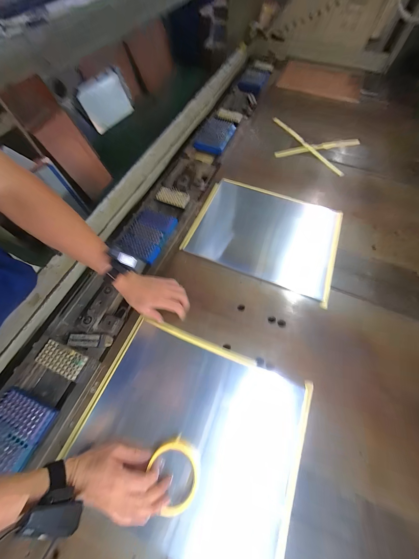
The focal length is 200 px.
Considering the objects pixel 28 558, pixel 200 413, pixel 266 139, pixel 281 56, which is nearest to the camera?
pixel 28 558

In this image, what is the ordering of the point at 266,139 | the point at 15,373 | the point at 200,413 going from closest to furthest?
the point at 15,373 < the point at 200,413 < the point at 266,139

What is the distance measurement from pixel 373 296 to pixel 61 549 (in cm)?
81.3

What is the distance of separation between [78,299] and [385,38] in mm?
2127

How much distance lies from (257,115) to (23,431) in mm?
1327

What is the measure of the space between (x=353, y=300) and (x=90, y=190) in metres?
1.957

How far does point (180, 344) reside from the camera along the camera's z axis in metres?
0.740

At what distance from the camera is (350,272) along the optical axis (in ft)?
1.881

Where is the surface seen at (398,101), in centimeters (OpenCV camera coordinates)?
(77.4, -72.9, 83.7)

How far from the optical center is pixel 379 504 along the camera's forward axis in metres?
0.362

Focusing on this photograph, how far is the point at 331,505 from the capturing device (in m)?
0.359

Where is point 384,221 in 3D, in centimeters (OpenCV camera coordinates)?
(56.4, -18.7, 65.8)

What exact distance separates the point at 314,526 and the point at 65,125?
2166mm

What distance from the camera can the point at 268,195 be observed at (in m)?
0.697

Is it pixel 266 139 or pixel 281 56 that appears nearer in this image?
pixel 266 139

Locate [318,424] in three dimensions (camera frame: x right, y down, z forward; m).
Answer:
(0.225, 0.299, 0.421)

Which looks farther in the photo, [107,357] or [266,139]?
[266,139]

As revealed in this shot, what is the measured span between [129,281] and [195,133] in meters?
0.732

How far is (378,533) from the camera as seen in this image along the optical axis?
1.121 feet

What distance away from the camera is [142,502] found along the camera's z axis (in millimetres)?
324

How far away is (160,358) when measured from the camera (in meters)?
0.721

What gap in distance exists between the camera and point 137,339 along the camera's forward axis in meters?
0.734

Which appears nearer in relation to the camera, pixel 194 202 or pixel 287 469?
pixel 287 469
